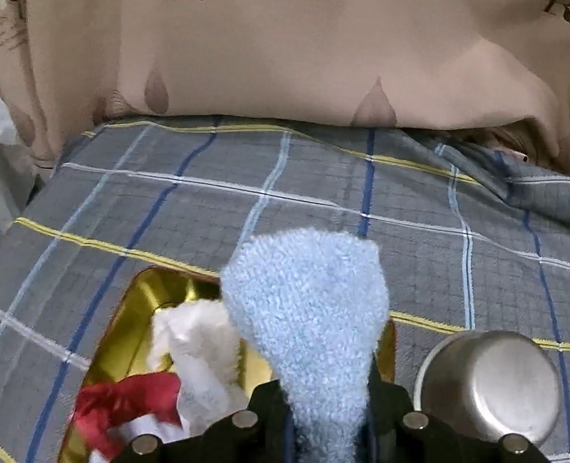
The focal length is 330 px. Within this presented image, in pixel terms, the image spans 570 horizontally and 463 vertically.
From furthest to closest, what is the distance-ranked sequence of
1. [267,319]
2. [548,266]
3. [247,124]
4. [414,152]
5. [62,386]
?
[247,124] → [414,152] → [548,266] → [62,386] → [267,319]

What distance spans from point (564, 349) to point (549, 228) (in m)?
0.165

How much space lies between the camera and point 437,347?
224 millimetres

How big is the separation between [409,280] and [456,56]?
259mm

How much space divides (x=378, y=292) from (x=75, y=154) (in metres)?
0.490

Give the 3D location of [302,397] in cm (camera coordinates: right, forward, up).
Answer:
(0.4, 8.0, -4.4)

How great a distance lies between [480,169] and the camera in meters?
0.344

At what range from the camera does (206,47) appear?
1.060ft

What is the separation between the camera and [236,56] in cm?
32.4

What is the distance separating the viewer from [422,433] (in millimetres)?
63

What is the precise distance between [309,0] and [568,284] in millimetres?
408

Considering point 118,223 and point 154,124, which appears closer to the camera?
point 118,223

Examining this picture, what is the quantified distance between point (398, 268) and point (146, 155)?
1.080 feet

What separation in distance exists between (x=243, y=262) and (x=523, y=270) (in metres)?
0.311

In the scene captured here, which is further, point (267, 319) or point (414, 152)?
point (414, 152)

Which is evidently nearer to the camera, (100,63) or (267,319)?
(267,319)

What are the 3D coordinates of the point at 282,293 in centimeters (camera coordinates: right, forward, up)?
(-0.1, 9.3, -1.8)

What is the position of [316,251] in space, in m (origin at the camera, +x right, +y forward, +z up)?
(0.010, 0.101, -0.006)

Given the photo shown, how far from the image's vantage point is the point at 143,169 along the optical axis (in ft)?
1.217

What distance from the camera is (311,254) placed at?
0.100m

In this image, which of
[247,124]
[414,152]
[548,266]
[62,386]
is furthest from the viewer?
[247,124]

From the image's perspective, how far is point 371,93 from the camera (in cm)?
33.1

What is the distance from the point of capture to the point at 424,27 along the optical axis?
0.285 meters
